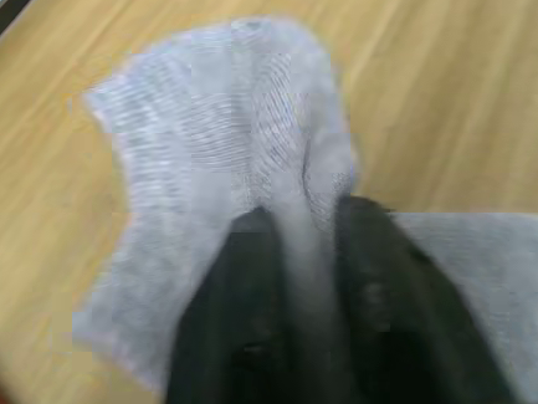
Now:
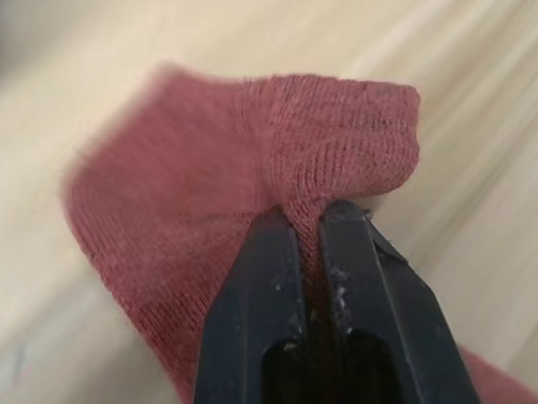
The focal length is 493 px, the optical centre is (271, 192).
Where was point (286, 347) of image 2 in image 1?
on the gripper
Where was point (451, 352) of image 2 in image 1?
on the gripper
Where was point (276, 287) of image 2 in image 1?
on the gripper
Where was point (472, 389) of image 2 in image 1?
on the gripper
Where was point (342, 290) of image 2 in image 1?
on the gripper
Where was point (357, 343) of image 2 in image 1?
on the gripper
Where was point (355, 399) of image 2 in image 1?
on the gripper
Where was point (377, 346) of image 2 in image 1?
on the gripper
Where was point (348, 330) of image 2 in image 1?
on the gripper
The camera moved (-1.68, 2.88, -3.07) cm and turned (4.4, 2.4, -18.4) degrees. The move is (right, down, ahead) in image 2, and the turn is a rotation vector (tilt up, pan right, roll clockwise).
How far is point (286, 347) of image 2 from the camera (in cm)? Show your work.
In image 1: it moves with the camera, so can't triangulate
Depth by eye ≈ 6.3 cm
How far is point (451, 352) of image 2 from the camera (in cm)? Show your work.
In image 1: it moves with the camera, so can't triangulate
Depth by eye ≈ 6.2 cm
